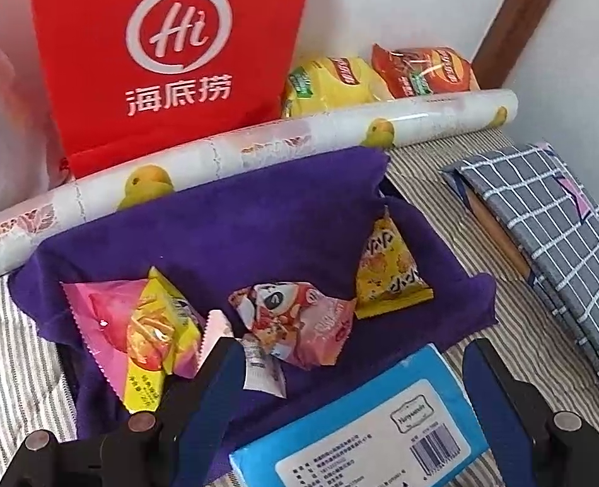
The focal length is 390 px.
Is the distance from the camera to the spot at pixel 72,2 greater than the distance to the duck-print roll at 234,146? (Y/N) N
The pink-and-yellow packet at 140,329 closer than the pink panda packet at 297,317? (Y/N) Y
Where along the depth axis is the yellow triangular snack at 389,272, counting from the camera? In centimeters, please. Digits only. 30.6
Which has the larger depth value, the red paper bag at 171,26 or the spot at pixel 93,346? red paper bag at 171,26
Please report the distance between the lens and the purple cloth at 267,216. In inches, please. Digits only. 14.2
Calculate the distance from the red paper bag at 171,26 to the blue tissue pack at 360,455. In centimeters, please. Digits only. 32.7
